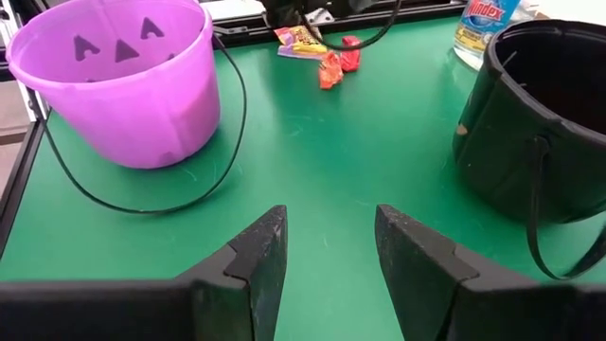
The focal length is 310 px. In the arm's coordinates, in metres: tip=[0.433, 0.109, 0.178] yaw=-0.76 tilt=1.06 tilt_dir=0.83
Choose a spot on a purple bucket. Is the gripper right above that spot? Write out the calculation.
Purple bucket: at (123, 85)
Where the gripper would land: (323, 336)
Error right in the image ≈ -0.151 m
Error up in the image ≈ 0.144 m
Image right, in the arm's axes = (cos(yaw), sin(yaw)) = (cos(-0.76), sin(-0.76)) = (0.725, -0.689)
Image up, in the arm's axes = (-sin(yaw), cos(yaw)) = (0.689, 0.725)
Move = error right · image right + error up · image up = -0.151 · (0.725, -0.689) + 0.144 · (0.689, 0.725) = (-0.010, 0.208) m
Target = tip + move = (0.433, 0.109) + (-0.010, 0.208) = (0.423, 0.317) m
Length of the move = √((-0.010)² + 0.208²) = 0.208 m
Lined up (within 0.02 m)? 0.208 ≥ 0.02, so no
